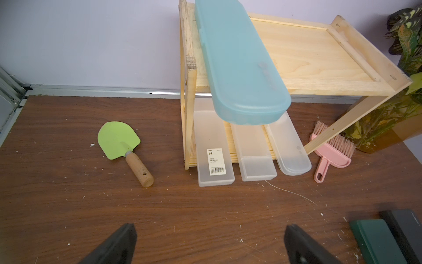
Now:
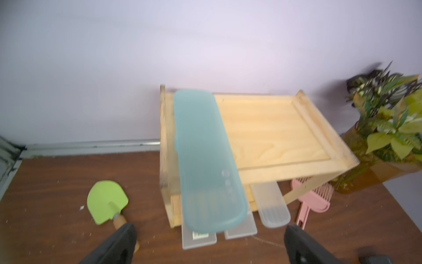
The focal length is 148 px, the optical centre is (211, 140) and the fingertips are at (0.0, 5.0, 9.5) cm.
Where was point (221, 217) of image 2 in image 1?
[259, 101]
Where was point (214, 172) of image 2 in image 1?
[249, 62]
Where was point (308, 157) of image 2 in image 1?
[350, 77]
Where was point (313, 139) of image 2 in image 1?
[353, 63]
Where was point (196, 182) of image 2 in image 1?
[230, 68]
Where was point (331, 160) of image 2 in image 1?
[376, 82]
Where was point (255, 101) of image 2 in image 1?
[286, 23]
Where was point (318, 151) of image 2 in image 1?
[360, 74]
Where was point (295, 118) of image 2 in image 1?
[331, 44]
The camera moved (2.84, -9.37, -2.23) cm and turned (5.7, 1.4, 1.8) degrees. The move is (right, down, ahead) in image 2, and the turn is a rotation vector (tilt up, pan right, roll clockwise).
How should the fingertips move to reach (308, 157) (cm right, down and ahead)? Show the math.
Match in image 1: (350, 77)
Lens distortion: small
Without the rotation = (350, 77) rotated by (-5.7, -1.4, -1.8) degrees = (337, 91)
Parallax in y = 91 - 157 = -66 px
Pixels from centre = 91 - 140 = -49 px
Depth = (focal length * move down - pixels from centre * move ahead) / parallax = (148 * (-9.37) - (-49) * (-2.23)) / (-66) = (-1386.76 - 109.27) / (-66) = -1496.03 / (-66) = 22.7 cm
Right of the camera ≈ 15.0 cm
Down from the camera ≈ 2.4 cm
From the fingertips = (right, down, depth) - fingertips = (15.0, 2.4, 22.7) - (0.0, 5.0, 9.5) = (15.0, -2.6, 13.2) cm
Between the fingers? no
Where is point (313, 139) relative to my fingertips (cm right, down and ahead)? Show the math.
Match in image 1: (353, 63)
Lens distortion: small
Without the rotation = (353, 63) rotated by (-5.7, -1.4, -1.8) degrees = (338, 78)
Parallax in y = 78 - 139 = -61 px
Pixels from centre = 78 - 140 = -62 px
Depth = (focal length * move down - pixels from centre * move ahead) / parallax = (148 * (-9.37) - (-62) * (-2.23)) / (-61) = (-1386.76 - 138.26) / (-61) = -1525.02 / (-61) = 25.0 cm
Right of the camera = (x - centre x) * depth / focal length = (313 - 211) * 25.0 / 148 = 17.2 cm
Down from the camera = (y - centre y) * depth / focal length = (139 - 140) * 25.0 / 148 = -0.2 cm
From the fingertips = (right, down, depth) - fingertips = (17.2, -0.2, 25.0) - (0.0, 5.0, 9.5) = (17.2, -5.2, 15.5) cm
Between the fingers? no
